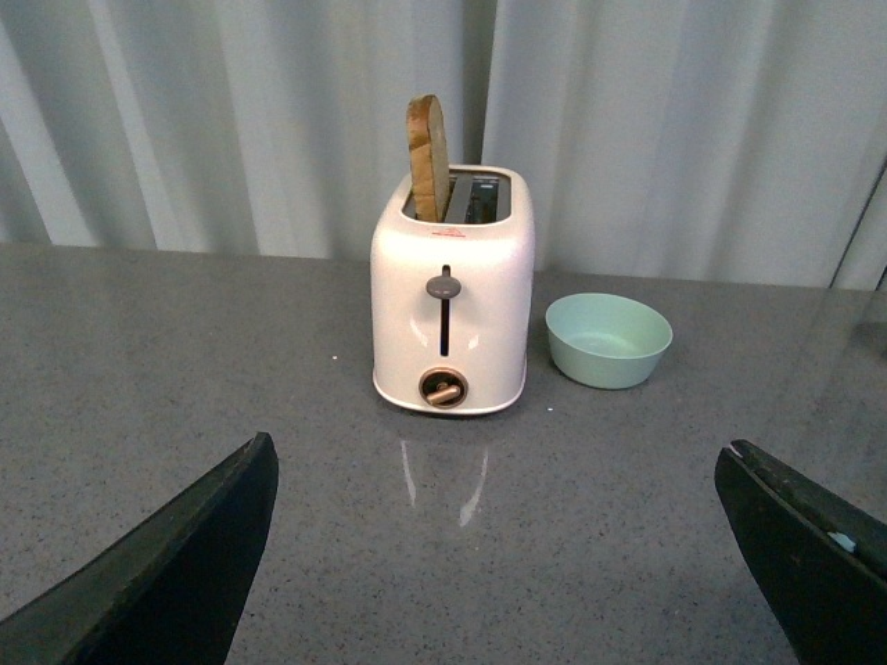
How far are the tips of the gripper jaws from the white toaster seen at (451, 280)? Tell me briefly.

About 287 mm straight-line.

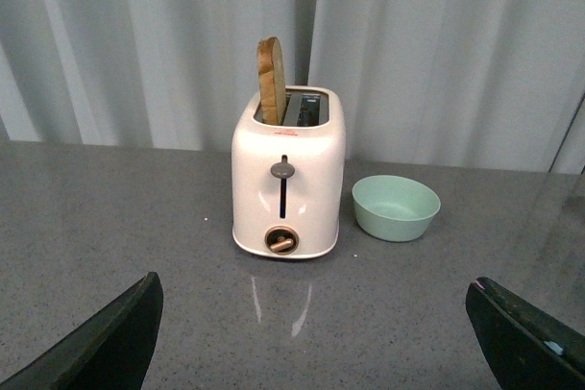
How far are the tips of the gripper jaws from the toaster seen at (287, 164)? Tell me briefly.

About 292 mm straight-line.

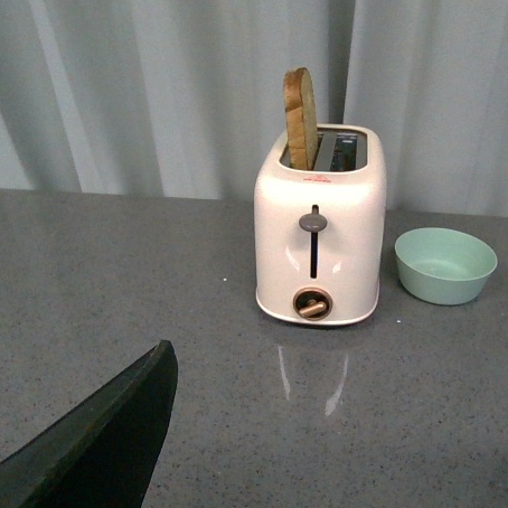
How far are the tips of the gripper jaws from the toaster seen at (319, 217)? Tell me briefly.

About 290 mm straight-line.

